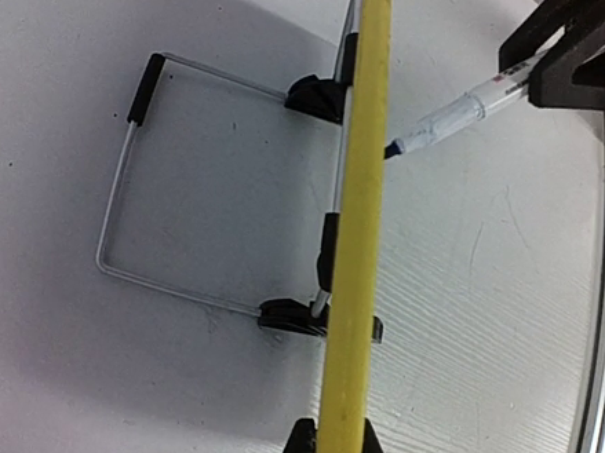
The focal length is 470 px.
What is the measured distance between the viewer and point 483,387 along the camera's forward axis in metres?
0.313

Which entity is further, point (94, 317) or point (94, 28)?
point (94, 28)

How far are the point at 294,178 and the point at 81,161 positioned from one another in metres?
0.139

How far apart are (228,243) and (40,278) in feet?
0.371

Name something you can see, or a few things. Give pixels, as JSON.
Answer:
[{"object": "wire stand", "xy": [128, 190]}]

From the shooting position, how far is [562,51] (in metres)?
0.123

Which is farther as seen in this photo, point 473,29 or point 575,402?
point 473,29

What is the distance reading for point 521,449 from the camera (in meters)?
0.306

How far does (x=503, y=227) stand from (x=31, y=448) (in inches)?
14.82

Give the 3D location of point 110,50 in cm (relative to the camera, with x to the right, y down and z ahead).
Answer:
(-13.5, -12.0, 29.3)

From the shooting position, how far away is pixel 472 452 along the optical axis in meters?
0.291

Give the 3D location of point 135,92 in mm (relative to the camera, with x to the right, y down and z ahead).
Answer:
(-112, -87, 290)

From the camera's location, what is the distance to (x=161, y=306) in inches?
9.98

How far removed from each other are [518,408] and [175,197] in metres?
0.292

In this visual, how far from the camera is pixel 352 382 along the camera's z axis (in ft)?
0.190

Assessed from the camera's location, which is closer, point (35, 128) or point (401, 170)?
point (35, 128)

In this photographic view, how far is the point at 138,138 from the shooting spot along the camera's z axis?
11.05 inches

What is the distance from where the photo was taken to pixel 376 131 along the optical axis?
0.236 feet
